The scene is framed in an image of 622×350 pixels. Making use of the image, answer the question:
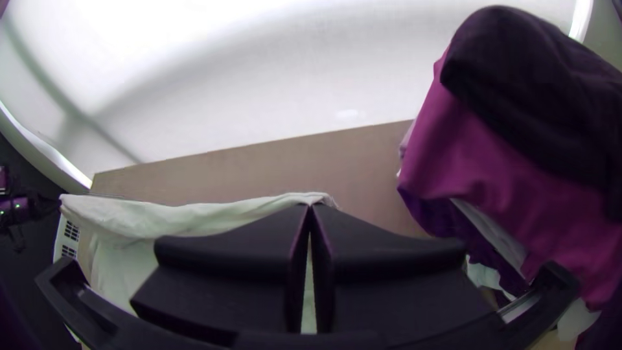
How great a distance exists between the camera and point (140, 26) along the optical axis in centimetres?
22.8

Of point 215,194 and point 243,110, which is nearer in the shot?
point 215,194

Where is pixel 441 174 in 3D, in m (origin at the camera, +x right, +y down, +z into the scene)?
(0.079, 0.016, 0.118)

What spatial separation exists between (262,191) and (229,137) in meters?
0.181

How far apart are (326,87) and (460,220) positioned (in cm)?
28.3

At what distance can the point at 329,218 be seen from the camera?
0.241ft

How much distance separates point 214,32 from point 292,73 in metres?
0.141

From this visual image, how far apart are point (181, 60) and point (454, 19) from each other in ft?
1.444

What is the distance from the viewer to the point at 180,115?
40.2 centimetres

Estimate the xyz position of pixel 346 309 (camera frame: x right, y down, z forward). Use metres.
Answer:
(0.006, 0.028, 0.031)

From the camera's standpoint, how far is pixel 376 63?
0.319 m

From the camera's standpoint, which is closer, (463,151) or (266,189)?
(463,151)

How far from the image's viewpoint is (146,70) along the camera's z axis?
0.988 ft

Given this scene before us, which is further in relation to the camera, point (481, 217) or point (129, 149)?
point (129, 149)

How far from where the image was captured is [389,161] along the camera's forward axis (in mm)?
288

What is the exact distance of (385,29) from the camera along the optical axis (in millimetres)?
275

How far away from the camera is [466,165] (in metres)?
0.106

